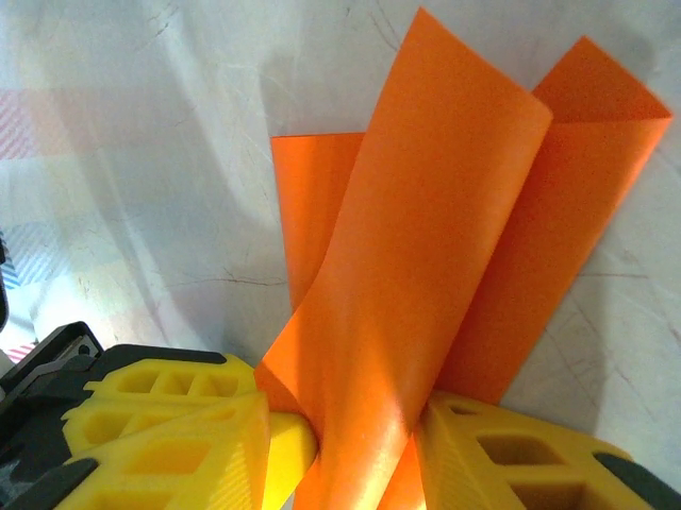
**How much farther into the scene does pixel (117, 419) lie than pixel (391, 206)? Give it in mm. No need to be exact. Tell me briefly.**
The additional distance from the camera to pixel (117, 419), beyond pixel (391, 206), is 30 mm.

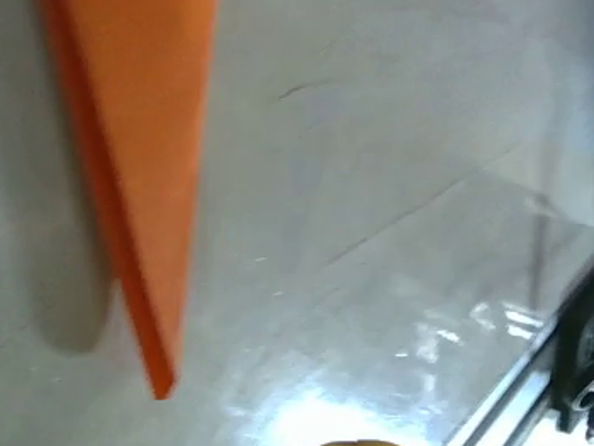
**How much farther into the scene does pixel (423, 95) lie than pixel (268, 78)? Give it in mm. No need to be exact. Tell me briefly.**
The additional distance from the camera to pixel (423, 95), beyond pixel (268, 78), is 40 mm.

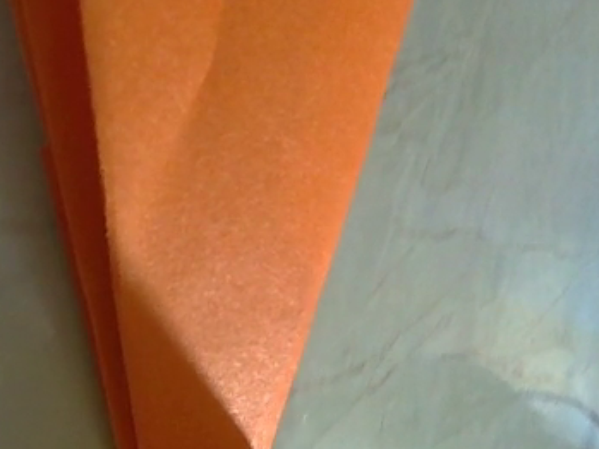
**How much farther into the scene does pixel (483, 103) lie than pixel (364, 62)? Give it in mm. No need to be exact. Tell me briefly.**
The additional distance from the camera to pixel (483, 103), beyond pixel (364, 62), is 35 mm.

